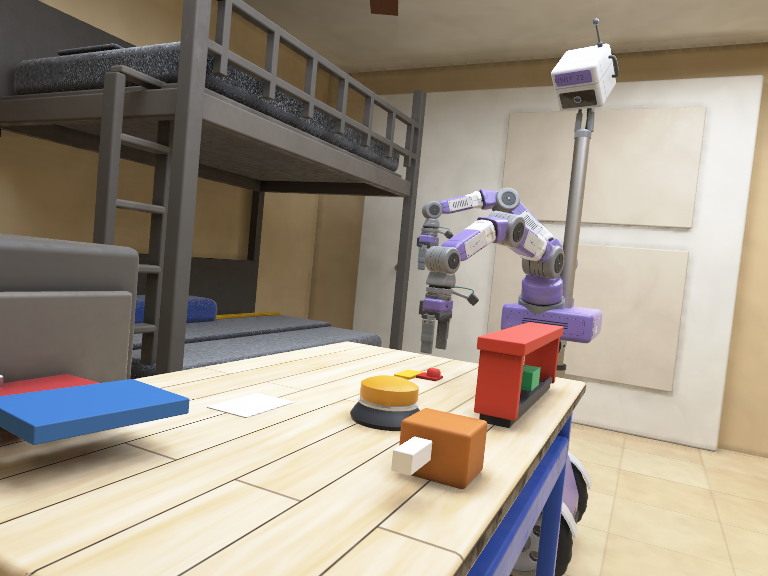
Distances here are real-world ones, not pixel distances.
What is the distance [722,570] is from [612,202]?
8.035 feet

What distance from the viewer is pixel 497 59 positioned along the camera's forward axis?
4322mm

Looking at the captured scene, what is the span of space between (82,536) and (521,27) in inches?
155.93

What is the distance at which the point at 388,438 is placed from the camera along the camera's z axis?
905 mm

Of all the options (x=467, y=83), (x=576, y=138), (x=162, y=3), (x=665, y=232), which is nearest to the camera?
(x=576, y=138)

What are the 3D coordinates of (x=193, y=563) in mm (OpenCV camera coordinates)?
(-172, 249, 499)

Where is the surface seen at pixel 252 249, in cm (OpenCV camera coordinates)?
(-100.5, -29.4, 421.3)

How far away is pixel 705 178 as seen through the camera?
3.629 m

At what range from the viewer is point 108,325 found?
97.2cm

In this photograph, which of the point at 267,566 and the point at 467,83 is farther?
the point at 467,83

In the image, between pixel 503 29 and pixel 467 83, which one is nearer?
pixel 503 29

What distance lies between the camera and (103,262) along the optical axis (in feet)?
3.227

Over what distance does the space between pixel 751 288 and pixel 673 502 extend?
5.668ft

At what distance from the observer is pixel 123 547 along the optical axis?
51.4 cm

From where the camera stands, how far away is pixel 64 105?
2.204 meters

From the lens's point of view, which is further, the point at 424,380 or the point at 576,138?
the point at 576,138

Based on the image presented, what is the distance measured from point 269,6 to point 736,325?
381.4 centimetres

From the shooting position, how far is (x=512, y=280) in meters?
4.157

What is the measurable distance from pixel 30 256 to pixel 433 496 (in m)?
0.715

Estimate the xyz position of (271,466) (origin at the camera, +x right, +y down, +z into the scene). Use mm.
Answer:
(-151, 240, 741)

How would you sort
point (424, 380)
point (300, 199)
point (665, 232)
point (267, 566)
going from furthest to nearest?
point (300, 199)
point (665, 232)
point (424, 380)
point (267, 566)

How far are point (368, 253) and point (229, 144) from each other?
2.066 meters

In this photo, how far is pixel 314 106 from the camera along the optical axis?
2547mm
